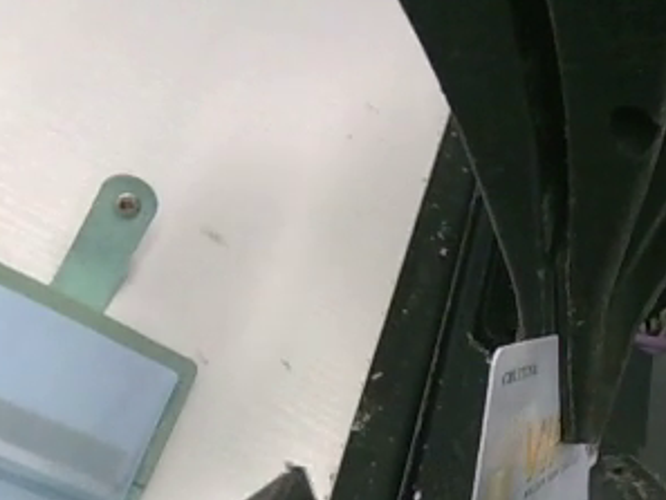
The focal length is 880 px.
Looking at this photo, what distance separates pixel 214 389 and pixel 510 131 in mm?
237

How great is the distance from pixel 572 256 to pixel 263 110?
0.32m

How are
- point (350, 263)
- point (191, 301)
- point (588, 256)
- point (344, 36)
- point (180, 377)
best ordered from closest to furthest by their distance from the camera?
1. point (588, 256)
2. point (180, 377)
3. point (191, 301)
4. point (350, 263)
5. point (344, 36)

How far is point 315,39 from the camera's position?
20.33 inches

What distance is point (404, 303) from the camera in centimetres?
43.4

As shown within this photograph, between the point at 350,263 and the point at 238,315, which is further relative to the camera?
the point at 350,263

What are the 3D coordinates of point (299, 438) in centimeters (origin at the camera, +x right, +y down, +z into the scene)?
(-1.4, 7.8, 36.5)

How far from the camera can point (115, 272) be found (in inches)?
14.70

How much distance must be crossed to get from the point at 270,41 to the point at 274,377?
0.20 m

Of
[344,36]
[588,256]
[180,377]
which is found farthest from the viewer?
[344,36]

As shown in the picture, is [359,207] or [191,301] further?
[359,207]

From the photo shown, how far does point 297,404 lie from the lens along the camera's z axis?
374 mm

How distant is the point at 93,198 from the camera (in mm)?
390

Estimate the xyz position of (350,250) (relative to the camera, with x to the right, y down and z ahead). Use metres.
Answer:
(0.010, 0.001, 0.437)

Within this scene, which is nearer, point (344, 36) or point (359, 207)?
point (359, 207)

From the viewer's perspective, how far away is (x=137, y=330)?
363mm

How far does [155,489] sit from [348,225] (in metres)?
0.17

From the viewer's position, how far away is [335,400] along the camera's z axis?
383 mm

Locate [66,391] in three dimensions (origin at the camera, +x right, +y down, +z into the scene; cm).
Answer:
(-9.6, 5.2, 33.6)

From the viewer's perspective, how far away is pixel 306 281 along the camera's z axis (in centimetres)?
41.4

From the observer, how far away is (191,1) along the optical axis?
0.49 meters

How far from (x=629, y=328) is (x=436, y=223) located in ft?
0.97

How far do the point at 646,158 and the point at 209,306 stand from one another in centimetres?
26.6
